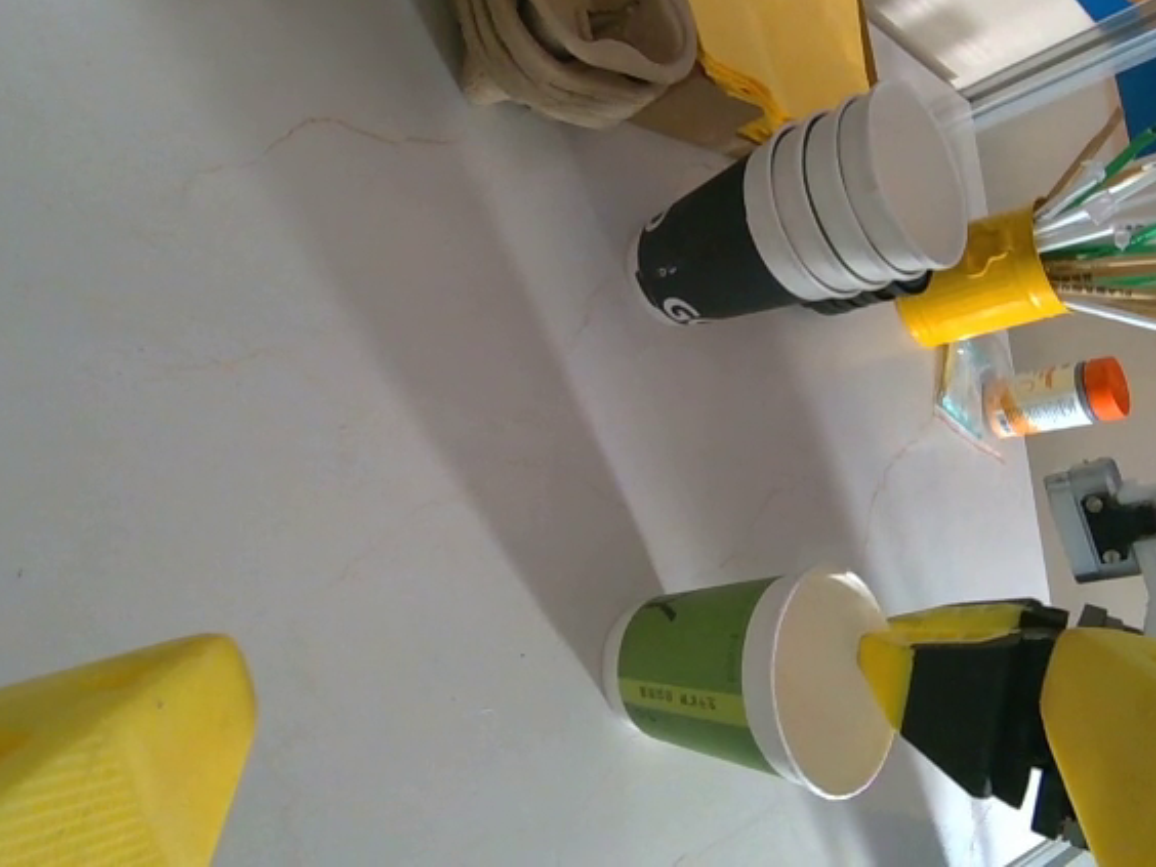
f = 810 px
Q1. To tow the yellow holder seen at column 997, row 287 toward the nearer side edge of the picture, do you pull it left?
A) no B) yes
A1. A)

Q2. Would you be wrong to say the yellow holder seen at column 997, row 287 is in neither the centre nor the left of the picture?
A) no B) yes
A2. A)

